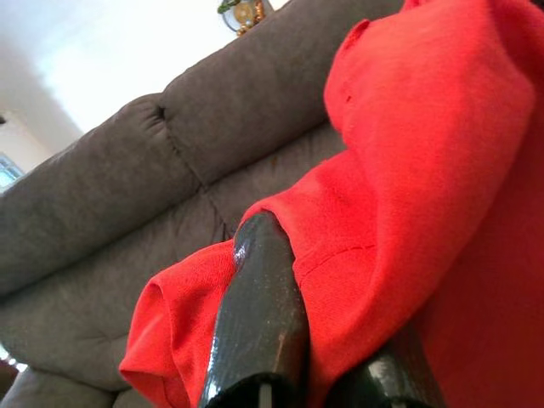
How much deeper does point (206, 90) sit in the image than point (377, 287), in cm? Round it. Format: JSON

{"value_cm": 55}

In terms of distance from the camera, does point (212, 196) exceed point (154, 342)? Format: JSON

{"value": true}

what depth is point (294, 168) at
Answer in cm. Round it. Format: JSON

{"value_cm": 64}

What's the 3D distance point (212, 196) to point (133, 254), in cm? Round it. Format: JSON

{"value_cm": 22}

